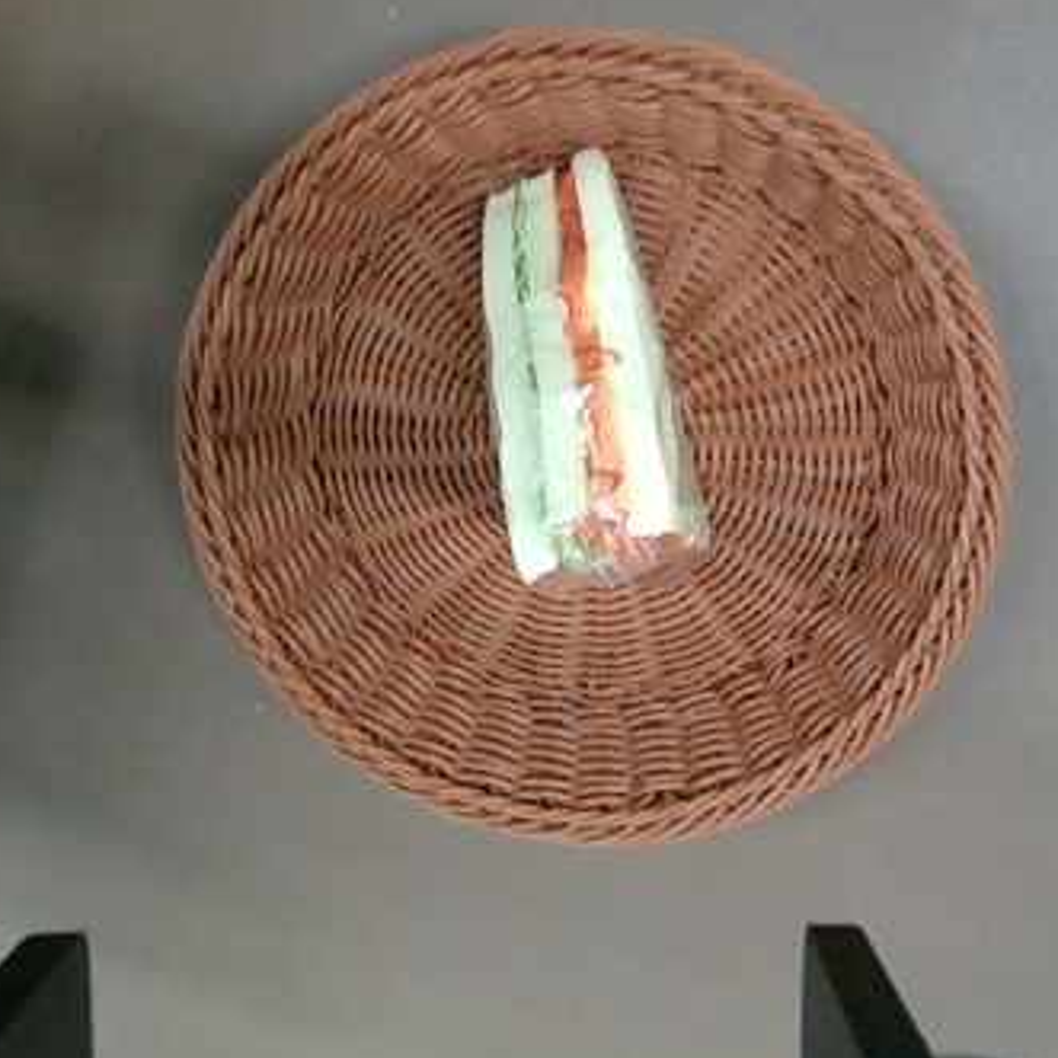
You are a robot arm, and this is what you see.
Camera-wise, the basket at 871,628 or the sandwich at 589,365, which is closer?

Between the basket at 871,628 and the sandwich at 589,365, the one more in the foreground is the sandwich.

Estimate the basket at 871,628's real width, not how big it looks in the image.

The basket at 871,628 is roughly 290 mm across.

The sandwich at 589,365 is how far from the basket at 871,628?

The 3D distance between the basket at 871,628 and the sandwich at 589,365 comes to 157 mm.

